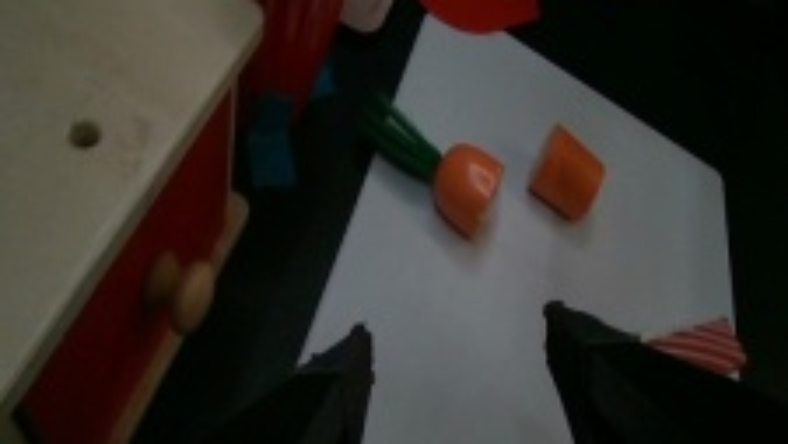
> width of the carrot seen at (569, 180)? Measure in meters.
Close to 0.043 meters.
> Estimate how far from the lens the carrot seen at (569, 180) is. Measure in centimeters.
It's roughly 35.6 centimeters from the lens.
